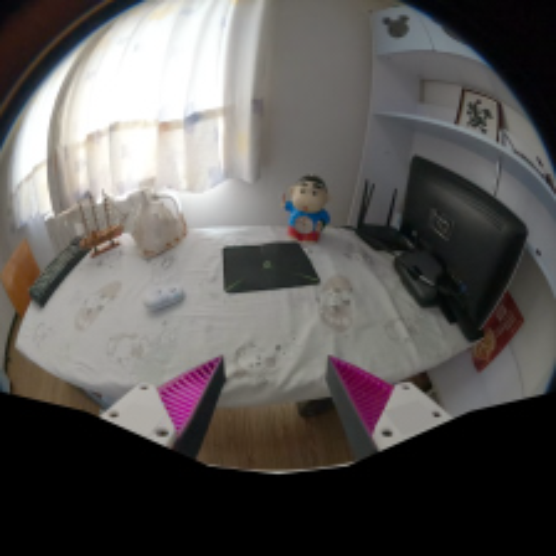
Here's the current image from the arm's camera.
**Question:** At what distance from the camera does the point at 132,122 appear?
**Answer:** 55.9 cm

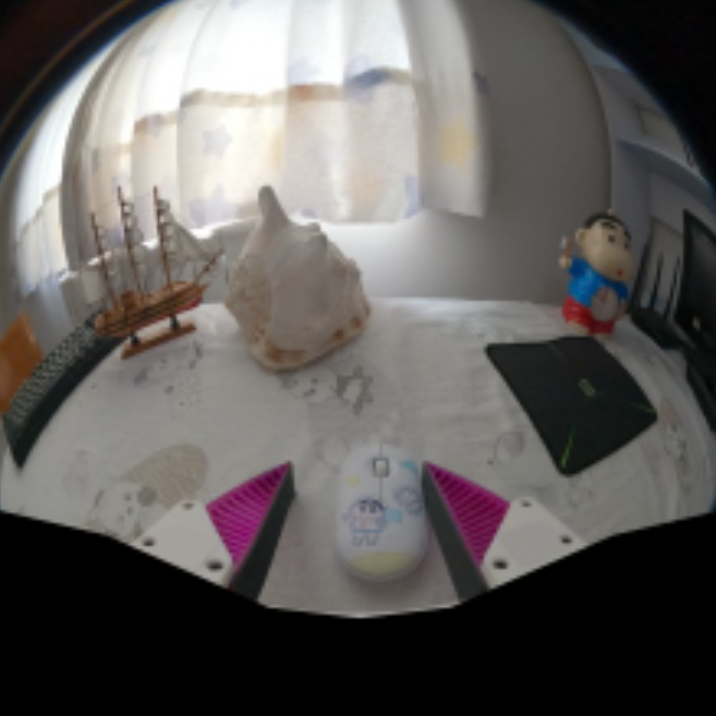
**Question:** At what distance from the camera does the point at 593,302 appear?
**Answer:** 35.0 cm

